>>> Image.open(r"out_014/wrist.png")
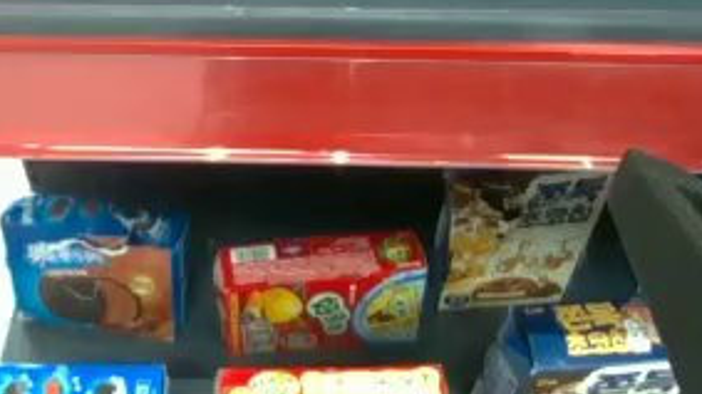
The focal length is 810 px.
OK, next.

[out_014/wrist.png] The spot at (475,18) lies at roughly 27.6 cm from the camera.
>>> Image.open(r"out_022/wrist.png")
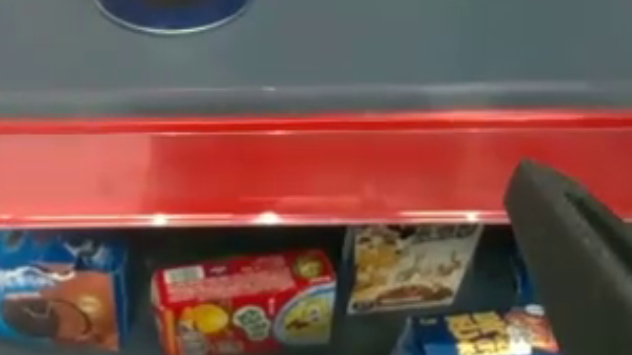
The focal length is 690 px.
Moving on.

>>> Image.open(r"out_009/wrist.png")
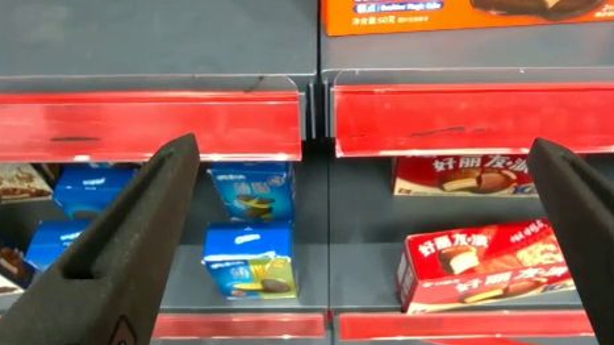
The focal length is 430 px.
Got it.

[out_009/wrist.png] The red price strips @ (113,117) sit 24.2 cm from the camera.
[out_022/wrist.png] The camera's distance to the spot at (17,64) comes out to 24.9 cm.
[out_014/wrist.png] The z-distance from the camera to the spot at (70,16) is 26.1 cm.
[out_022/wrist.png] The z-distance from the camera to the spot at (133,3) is 26.7 cm.
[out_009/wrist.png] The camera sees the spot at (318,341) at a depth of 58.2 cm.
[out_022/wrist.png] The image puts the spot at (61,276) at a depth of 58.1 cm.
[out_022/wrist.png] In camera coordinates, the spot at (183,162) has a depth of 24.7 cm.
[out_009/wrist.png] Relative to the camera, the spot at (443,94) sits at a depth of 22.5 cm.
